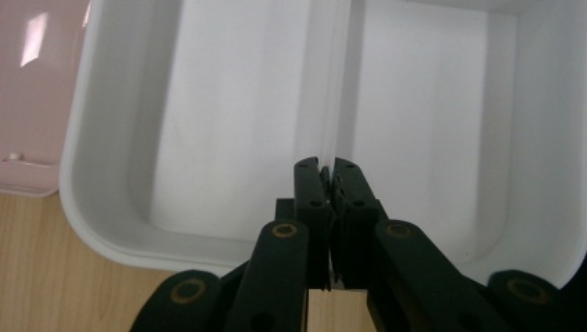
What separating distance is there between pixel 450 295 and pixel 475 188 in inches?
6.38

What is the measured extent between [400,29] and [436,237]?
135 millimetres

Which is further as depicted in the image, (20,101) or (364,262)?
(20,101)

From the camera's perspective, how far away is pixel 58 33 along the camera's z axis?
0.235 m

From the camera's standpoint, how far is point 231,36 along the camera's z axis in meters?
0.194

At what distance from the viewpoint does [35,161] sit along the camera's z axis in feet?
0.723

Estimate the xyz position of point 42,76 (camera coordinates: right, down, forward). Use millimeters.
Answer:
(-197, -70, 234)

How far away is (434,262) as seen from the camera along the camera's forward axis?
0.062 meters

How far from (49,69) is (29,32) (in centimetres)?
3.9

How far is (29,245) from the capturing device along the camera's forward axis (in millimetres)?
318

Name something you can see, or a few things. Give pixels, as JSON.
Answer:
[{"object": "divider", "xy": [339, 89]}]

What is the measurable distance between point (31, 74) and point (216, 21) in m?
0.164

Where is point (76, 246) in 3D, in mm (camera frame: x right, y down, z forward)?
(-227, 85, 312)

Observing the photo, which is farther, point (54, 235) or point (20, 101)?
point (54, 235)

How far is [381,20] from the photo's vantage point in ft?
0.636

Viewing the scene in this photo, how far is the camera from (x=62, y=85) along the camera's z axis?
0.229 m

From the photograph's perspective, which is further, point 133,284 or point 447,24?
point 133,284

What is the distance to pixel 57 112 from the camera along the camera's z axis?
227mm
